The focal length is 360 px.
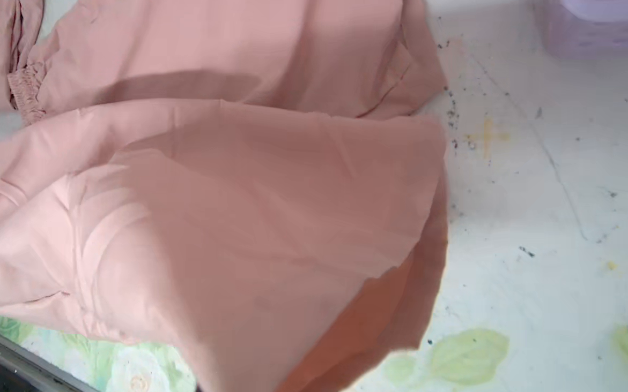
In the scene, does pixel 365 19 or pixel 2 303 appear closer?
pixel 2 303

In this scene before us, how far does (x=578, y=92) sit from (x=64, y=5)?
59.2 cm

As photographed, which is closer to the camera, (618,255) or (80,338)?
(618,255)

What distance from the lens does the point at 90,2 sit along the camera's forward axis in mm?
398

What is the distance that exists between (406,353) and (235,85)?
0.817 ft

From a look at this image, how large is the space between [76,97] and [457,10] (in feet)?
1.351

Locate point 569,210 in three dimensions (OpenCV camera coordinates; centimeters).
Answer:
(15.3, 0.7, 27.2)

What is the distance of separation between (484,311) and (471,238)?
46mm

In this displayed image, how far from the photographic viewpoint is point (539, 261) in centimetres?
27.5

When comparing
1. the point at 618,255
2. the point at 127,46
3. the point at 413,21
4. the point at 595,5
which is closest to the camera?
the point at 595,5

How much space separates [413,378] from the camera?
0.291 metres

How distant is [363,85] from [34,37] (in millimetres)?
513

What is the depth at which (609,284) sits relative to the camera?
266 millimetres

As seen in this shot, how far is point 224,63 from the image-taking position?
33.8cm

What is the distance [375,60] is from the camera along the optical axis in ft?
0.977

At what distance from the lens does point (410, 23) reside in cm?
30.3

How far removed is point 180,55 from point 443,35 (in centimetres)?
24.3

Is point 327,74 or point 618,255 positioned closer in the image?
point 618,255

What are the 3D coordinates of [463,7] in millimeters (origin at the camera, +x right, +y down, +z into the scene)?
(106, -133, 296)

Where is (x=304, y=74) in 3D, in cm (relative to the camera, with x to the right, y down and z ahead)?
(-1.0, -10.0, 31.9)

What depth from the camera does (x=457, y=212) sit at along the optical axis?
289 mm

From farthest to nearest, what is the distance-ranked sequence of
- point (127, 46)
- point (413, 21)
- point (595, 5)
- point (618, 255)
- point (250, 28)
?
point (127, 46) → point (250, 28) → point (413, 21) → point (618, 255) → point (595, 5)

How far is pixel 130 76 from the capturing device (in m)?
0.374
